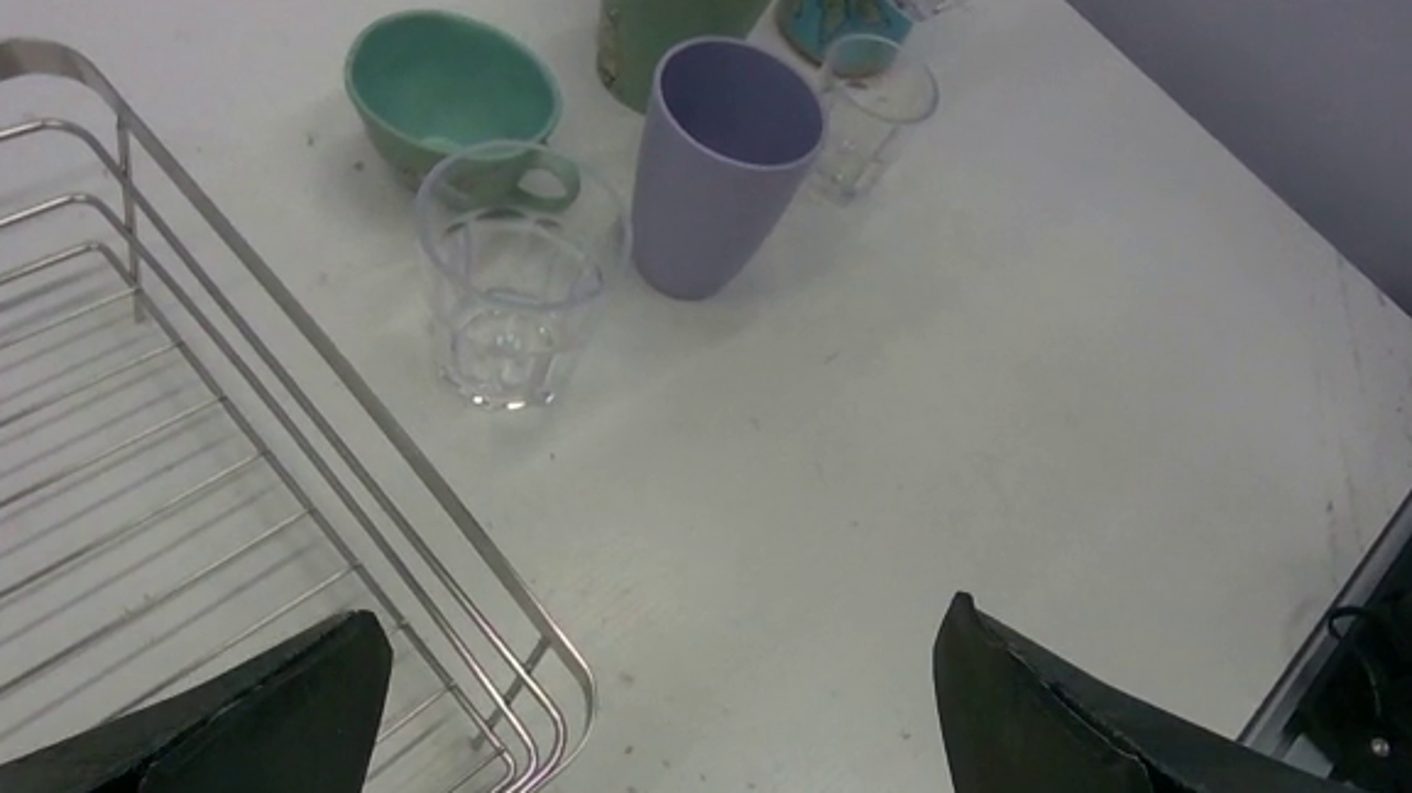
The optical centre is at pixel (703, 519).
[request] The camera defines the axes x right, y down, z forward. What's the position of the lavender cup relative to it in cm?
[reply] (1.4, -18.3, 45.0)
